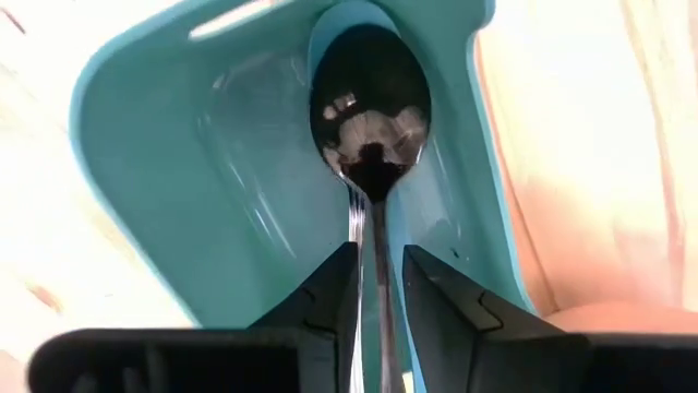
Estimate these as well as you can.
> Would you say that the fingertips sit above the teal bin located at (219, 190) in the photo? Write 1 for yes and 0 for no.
0
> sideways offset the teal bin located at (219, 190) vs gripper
6.0 centimeters to the left
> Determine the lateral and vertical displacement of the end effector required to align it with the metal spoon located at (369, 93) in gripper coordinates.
0.4 centimeters to the left; 4.7 centimeters up
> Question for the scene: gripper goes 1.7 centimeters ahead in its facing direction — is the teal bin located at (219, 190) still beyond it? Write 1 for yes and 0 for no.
1
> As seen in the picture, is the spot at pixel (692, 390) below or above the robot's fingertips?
below
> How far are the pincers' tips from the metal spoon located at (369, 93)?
about 5.1 centimeters
